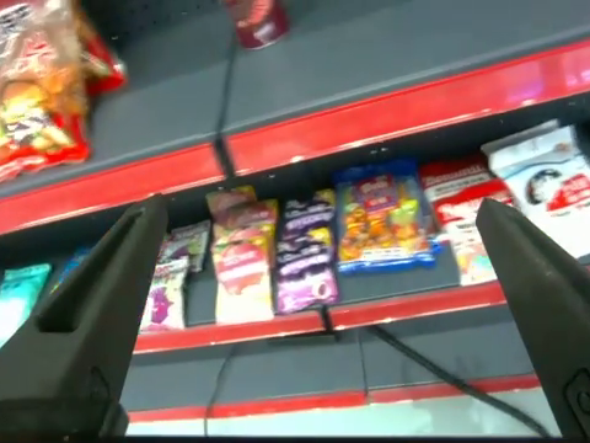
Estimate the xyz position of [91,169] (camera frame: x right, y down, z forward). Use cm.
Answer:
(-22.0, -5.6, 44.4)

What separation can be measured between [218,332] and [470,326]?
0.62 meters

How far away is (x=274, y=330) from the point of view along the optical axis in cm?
74.9

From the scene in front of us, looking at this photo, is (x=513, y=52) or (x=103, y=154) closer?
(x=513, y=52)

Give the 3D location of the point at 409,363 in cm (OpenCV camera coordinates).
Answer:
(28.2, 35.0, 99.4)

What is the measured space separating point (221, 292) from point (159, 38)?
0.45 m

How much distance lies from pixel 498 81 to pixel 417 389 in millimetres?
823

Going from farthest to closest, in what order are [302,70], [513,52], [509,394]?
[509,394] > [302,70] > [513,52]

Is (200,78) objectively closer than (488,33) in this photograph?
No

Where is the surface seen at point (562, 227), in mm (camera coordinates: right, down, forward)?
(421, 9, 642)

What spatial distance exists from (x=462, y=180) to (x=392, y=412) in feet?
2.00

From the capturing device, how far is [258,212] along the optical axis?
869 mm

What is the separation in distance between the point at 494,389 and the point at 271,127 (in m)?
0.89

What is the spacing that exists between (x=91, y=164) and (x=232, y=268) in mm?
385

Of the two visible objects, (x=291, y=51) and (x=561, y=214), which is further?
(x=561, y=214)

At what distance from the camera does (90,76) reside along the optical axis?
55.1 cm

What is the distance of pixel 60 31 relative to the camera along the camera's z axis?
473mm

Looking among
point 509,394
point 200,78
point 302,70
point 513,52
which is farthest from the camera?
point 509,394

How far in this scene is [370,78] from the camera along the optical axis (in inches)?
14.73

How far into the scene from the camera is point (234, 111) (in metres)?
0.42

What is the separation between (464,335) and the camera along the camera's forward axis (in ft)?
3.26

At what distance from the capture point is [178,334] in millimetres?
785

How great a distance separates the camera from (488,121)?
0.77 metres
